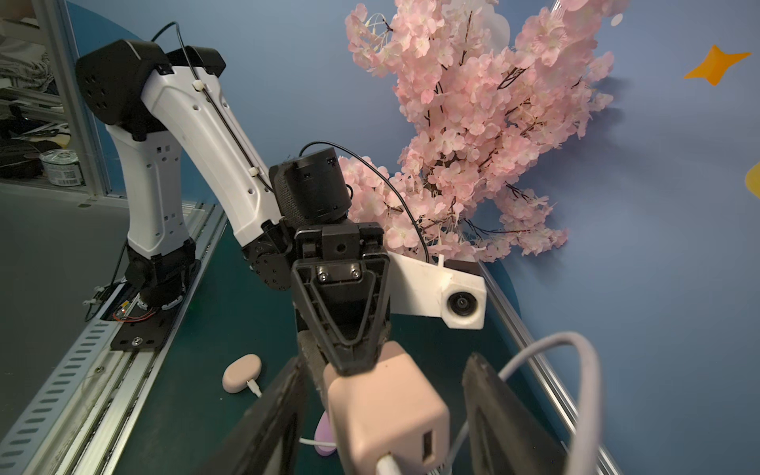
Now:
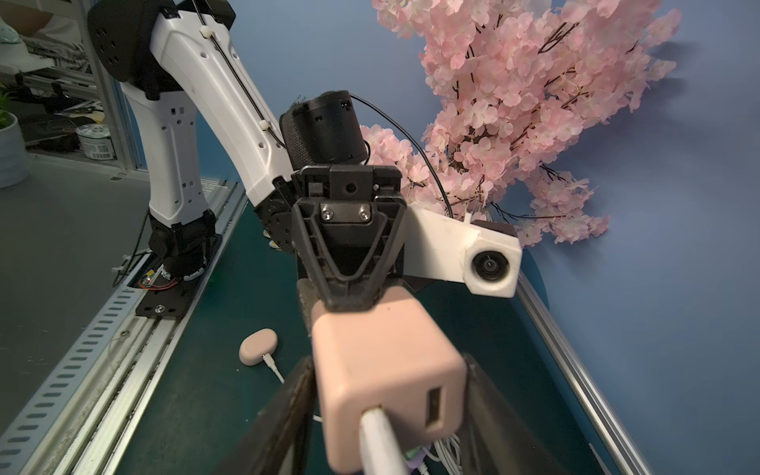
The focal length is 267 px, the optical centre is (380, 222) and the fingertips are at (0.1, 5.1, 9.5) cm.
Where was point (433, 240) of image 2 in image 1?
[413, 283]
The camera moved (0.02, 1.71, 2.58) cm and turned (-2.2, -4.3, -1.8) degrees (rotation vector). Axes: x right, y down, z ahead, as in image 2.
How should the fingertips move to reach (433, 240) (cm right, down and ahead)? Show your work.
Match in image 1: (413, 283)
Lens distortion: small, but non-square pixels can throw off triangulation
Depth: about 18.5 cm
Right of the camera = (x - centre x) * depth / focal length = (433 - 380) * 18.5 / 267 = 3.7 cm
Down from the camera = (y - centre y) * depth / focal length = (240 - 222) * 18.5 / 267 = 1.2 cm
Offset = (right, down, depth) - fingertips = (3.7, 1.2, 18.5) - (0.1, 5.1, 9.5) = (3.6, -3.9, 9.0) cm
Between the fingers? no
